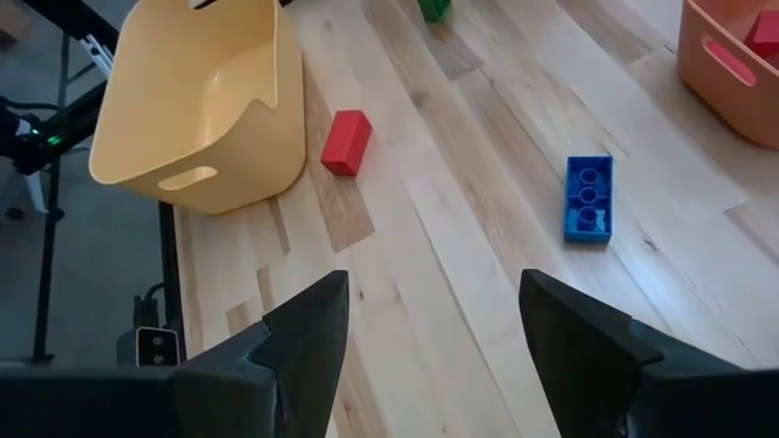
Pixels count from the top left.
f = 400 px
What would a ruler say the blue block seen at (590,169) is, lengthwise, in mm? ~67 mm.
